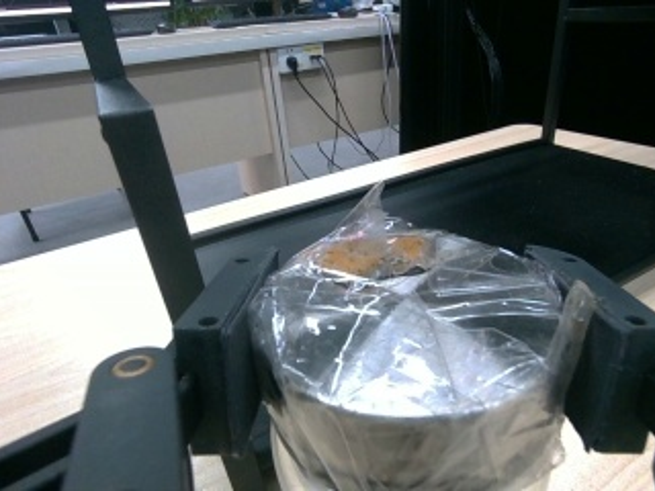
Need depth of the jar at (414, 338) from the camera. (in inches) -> The jar at (414, 338) sits about 3 inches away.
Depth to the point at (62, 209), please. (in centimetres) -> The point at (62, 209) sits about 220 centimetres away.
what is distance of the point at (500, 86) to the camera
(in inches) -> It's roughly 51 inches from the lens.
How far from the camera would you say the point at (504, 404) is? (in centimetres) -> Looks like 6 centimetres.
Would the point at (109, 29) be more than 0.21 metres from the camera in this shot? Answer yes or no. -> no
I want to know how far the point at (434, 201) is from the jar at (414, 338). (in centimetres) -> I'd say 29 centimetres.
